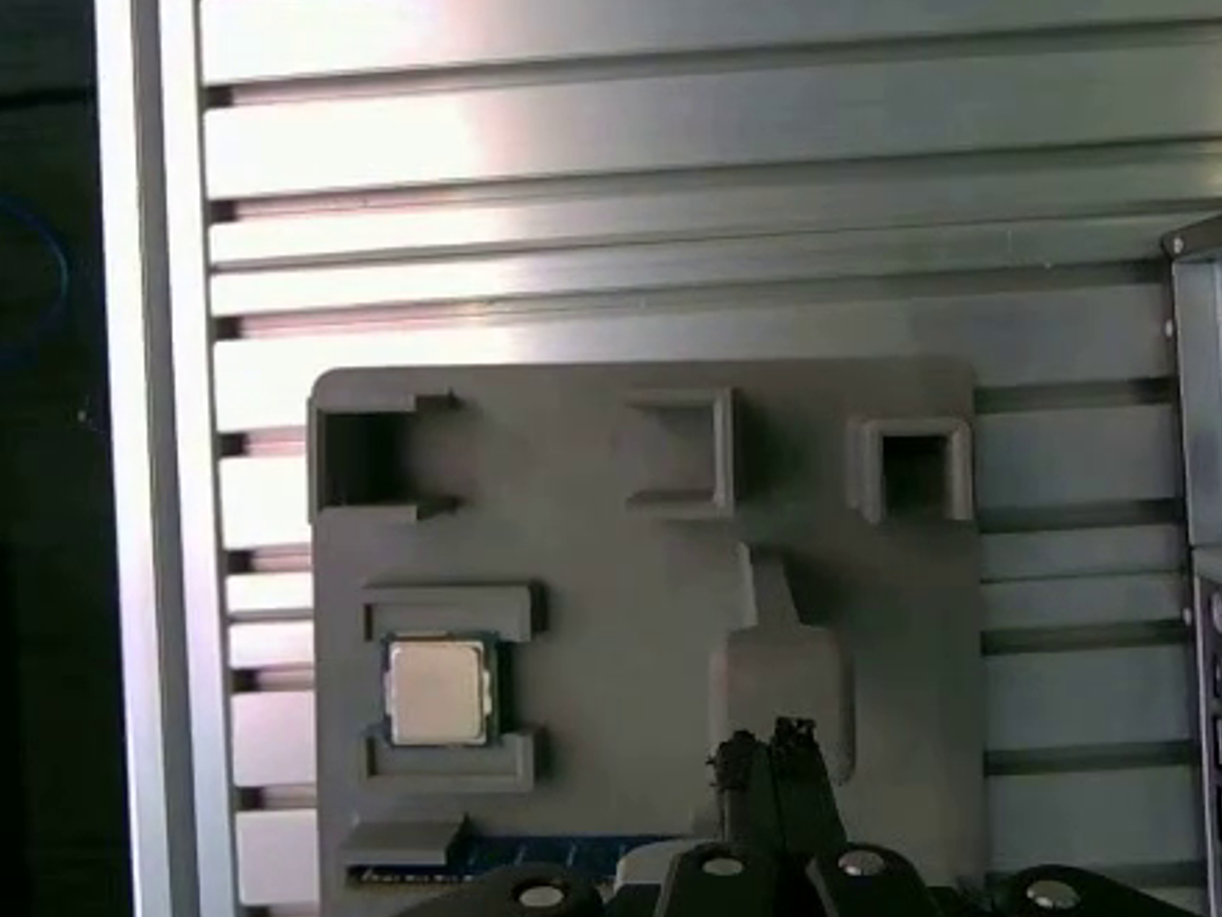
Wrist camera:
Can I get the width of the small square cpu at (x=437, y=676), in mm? Approx. 35 mm.
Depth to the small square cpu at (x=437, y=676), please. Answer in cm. Approx. 34.8 cm.
